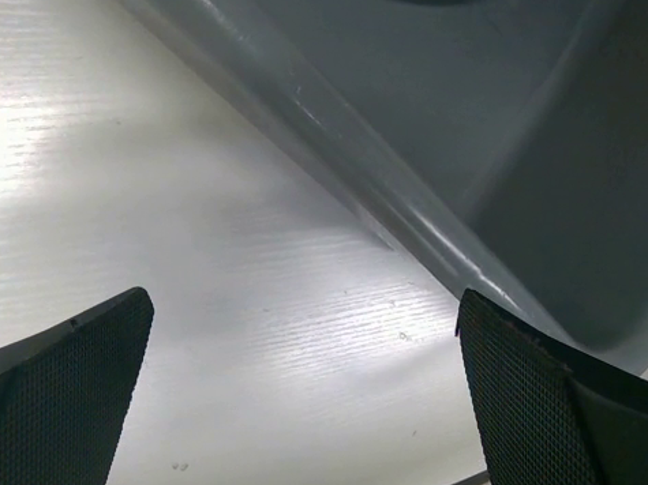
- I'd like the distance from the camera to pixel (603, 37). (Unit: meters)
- It's roughly 0.367 meters from the lens.
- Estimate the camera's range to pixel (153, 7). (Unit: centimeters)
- Its depth is about 13.5 centimeters.
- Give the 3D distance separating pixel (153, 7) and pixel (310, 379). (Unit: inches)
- The distance is about 9.6 inches.
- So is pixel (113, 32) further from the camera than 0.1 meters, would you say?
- yep
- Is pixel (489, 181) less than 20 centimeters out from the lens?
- nope
